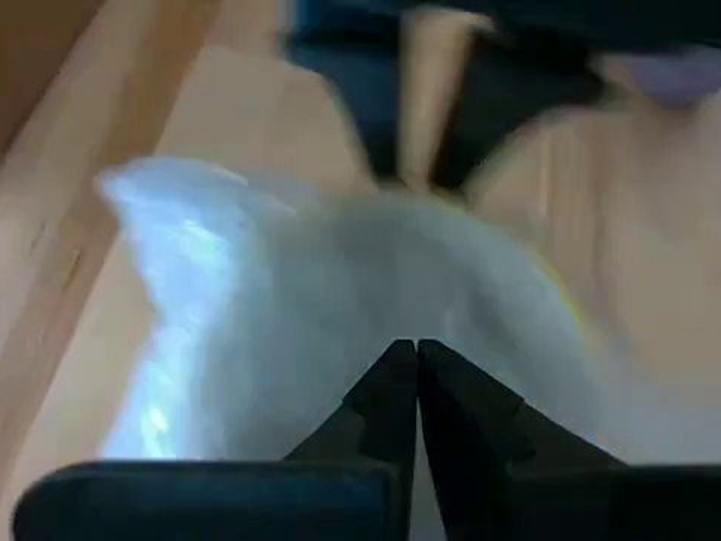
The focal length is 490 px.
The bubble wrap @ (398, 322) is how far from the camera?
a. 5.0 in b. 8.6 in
b.
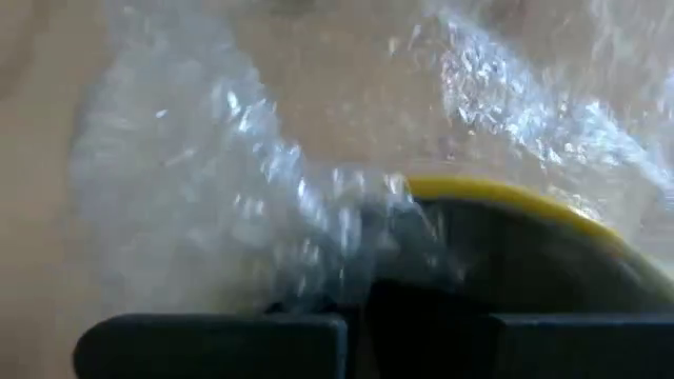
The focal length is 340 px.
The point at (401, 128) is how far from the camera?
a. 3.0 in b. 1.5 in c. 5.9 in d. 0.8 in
c.
